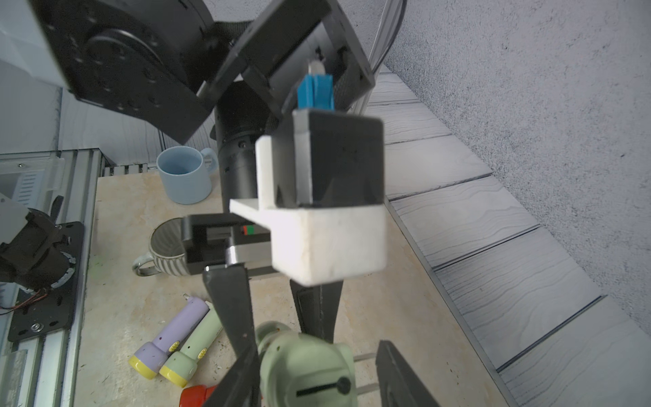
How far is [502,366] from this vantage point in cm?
46.6

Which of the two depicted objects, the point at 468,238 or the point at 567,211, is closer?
the point at 567,211

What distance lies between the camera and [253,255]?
126 millimetres

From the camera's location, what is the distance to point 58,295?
0.381 meters

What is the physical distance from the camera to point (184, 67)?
4.80 inches

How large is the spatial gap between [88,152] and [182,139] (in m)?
0.619

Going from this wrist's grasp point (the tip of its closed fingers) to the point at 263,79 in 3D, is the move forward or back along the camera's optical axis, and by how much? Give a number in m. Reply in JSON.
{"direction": "forward", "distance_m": 0.037}

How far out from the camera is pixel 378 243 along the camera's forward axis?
68 mm

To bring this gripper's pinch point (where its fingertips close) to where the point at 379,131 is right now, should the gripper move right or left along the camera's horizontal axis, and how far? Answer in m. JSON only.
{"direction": "right", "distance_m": 0.017}

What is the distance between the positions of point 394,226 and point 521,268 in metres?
0.277

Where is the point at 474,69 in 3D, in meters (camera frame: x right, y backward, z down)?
(0.308, -0.459, -0.278)

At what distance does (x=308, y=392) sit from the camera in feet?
0.321

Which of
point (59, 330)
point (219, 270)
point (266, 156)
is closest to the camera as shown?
point (266, 156)

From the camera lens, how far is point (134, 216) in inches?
19.36

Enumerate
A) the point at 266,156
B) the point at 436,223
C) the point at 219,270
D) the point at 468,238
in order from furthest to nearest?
1. the point at 436,223
2. the point at 468,238
3. the point at 219,270
4. the point at 266,156

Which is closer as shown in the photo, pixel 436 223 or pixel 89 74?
pixel 89 74

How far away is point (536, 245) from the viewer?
0.420 meters

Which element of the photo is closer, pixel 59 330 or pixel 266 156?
pixel 266 156

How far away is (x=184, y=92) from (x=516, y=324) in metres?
0.617

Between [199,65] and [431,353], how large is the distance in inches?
22.50

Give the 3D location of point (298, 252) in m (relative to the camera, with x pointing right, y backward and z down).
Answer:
(-0.007, -0.064, 0.009)

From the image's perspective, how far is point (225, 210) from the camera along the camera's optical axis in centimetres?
16.1

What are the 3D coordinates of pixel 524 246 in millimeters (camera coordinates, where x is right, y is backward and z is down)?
(387, -434, 52)

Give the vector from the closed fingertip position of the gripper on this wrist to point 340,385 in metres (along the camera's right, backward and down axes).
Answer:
(0.008, -0.006, 0.019)

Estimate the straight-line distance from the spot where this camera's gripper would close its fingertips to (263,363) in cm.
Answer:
3.6

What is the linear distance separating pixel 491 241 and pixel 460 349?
0.741 feet

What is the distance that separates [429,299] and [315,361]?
1.714 ft
